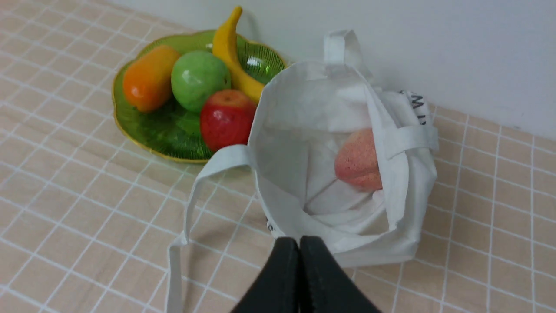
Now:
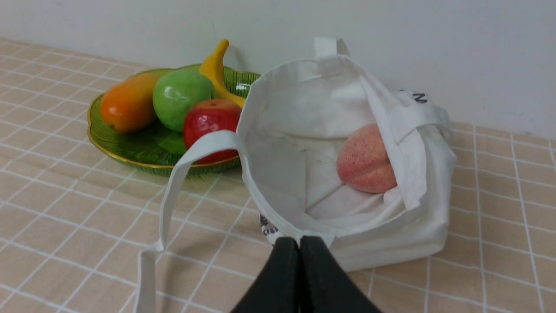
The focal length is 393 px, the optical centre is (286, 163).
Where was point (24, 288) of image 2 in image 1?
[76, 269]
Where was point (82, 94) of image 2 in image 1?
[100, 58]
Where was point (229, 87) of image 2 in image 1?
[241, 60]
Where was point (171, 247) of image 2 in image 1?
[191, 234]
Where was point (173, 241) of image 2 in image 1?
[193, 228]
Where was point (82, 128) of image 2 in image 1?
[106, 100]
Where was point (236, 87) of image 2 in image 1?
[247, 61]
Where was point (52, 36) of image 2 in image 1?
out of view
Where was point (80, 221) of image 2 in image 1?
[114, 205]
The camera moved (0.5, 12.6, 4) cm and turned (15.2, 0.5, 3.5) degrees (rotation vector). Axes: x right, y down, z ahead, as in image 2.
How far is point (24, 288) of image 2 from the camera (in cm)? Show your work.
Same point in image 1: (76, 269)
Lens distortion: small
Without the rotation = (76, 269) rotated by (-15.2, -0.5, -3.5) degrees = (56, 409)
Parallax in y = 409 - 288 = 121 px
Pixels from centre = 409 - 163 = 246 px
Depth = (focal length × move down - pixels from centre × move ahead) / parallax = (393 × 12.6 - 246 × 4) / 121 = (4951.8 - 984) / 121 = 3967.8 / 121 = 32.8 cm
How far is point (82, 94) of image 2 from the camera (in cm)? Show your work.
Same point in image 1: (100, 58)
Lens distortion: small
Without the rotation = (100, 58) rotated by (-15.2, -0.5, -3.5) degrees = (99, 176)
Parallax in y = 176 - 94 = 82 px
Pixels from centre = 176 - 163 = 13 px
Depth = (focal length × move down - pixels from centre × move ahead) / parallax = (393 × 12.6 - 13 × 4) / 82 = (4951.8 - 52) / 82 = 4899.8 / 82 = 59.8 cm
